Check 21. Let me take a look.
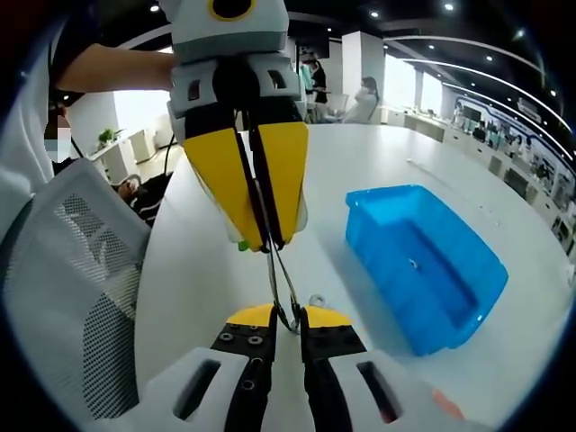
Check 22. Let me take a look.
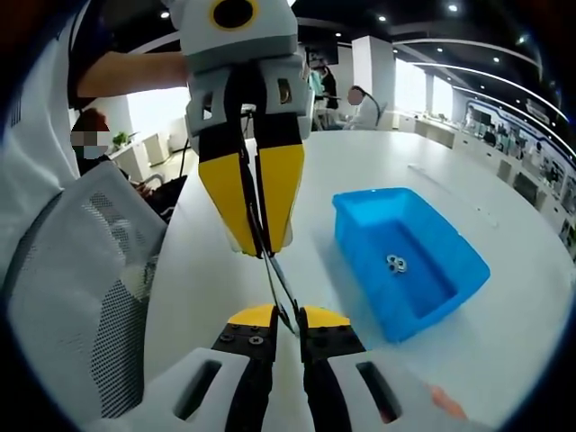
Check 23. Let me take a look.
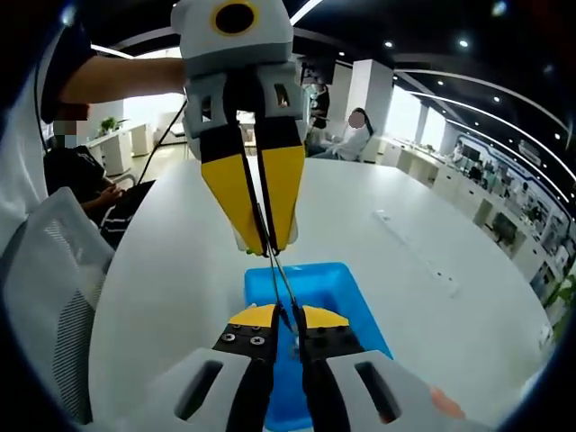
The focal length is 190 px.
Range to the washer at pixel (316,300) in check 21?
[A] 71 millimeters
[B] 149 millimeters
B

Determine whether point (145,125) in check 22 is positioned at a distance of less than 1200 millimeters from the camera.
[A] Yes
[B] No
B

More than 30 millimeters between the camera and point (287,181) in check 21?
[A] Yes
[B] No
A

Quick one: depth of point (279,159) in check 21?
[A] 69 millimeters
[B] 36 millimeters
A

